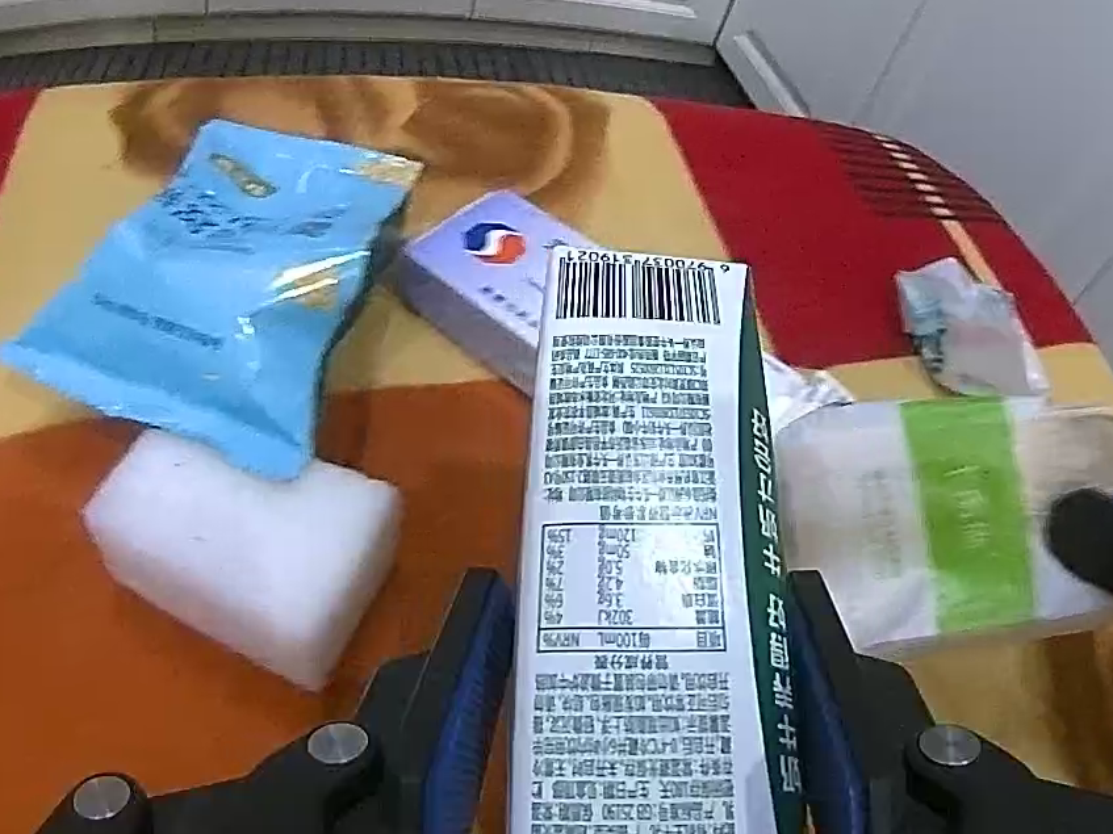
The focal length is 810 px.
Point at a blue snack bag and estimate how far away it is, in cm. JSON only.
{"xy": [209, 306], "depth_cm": 15.2}
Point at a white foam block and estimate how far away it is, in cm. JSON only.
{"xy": [242, 554], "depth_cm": 13.9}
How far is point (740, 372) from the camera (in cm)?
12.0
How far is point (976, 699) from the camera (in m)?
0.200
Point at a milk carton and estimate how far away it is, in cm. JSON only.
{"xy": [655, 657], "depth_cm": 9.4}
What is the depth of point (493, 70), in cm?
126.1
